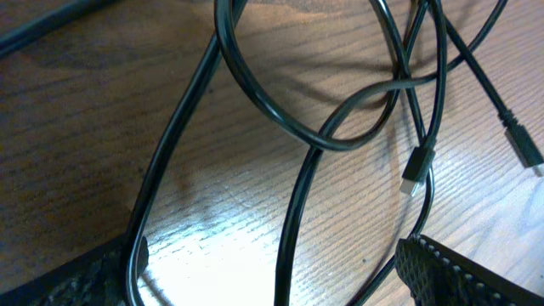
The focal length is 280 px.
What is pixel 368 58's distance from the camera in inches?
5.52

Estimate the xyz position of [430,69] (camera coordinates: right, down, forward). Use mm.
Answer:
(93, -50, 164)

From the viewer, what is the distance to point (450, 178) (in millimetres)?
189

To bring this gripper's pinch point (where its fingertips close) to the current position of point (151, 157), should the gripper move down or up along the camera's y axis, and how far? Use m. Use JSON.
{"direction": "up", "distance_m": 0.032}

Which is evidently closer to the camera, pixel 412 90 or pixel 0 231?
pixel 0 231

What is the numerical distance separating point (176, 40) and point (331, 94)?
0.072m

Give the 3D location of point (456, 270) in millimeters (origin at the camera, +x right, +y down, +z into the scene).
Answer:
(48, 31, 72)

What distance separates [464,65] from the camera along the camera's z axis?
0.589ft

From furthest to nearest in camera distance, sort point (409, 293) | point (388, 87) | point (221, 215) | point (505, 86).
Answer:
point (505, 86)
point (409, 293)
point (388, 87)
point (221, 215)

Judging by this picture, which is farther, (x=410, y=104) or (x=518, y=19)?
(x=518, y=19)

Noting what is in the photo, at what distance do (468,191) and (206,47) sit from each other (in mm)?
208

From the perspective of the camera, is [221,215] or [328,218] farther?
[328,218]

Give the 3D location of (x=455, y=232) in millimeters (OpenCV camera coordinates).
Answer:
(133, 58, 202)

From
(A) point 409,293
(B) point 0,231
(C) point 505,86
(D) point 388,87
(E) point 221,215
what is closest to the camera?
(B) point 0,231

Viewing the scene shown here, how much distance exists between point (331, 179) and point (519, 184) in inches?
8.35

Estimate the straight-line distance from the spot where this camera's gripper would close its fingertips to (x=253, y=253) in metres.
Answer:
0.032

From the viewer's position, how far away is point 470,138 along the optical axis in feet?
0.638

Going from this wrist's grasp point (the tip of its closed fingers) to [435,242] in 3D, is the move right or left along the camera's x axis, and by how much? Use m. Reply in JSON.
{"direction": "right", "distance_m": 0.051}

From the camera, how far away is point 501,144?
0.215 metres

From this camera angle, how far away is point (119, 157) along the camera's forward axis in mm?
94

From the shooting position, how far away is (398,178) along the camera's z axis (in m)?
0.164

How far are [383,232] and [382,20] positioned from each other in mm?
118

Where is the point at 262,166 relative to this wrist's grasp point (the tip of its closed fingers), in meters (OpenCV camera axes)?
(-0.004, -0.028, 0.025)

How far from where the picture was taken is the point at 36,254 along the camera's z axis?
0.286ft

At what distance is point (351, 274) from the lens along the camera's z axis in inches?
6.17

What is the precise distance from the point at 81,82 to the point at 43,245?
0.176 feet

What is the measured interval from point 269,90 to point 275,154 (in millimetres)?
28
